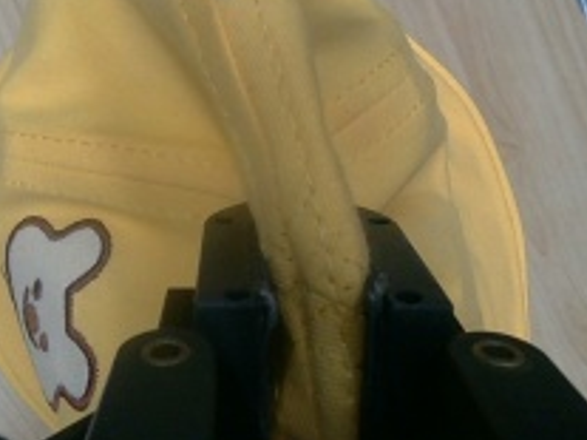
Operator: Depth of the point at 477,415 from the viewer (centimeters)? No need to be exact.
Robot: The depth is 7 cm.
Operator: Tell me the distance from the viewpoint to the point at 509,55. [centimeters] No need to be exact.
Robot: Somewhere near 34 cm.
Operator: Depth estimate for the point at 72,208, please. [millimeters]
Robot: I'd estimate 131 mm.
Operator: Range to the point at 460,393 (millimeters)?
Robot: Roughly 71 mm.
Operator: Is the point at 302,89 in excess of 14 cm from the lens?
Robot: No
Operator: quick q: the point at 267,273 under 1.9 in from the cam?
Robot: No
